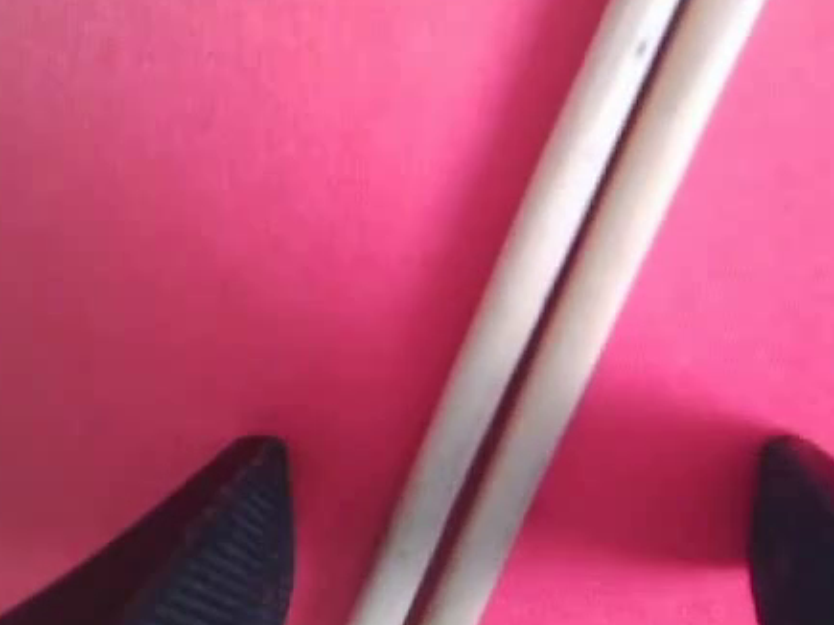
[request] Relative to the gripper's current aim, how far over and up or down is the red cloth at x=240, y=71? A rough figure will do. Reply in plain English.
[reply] 31 millimeters to the left and 55 millimeters up should do it.
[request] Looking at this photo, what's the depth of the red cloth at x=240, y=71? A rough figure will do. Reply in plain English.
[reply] Somewhere near 102 millimeters.
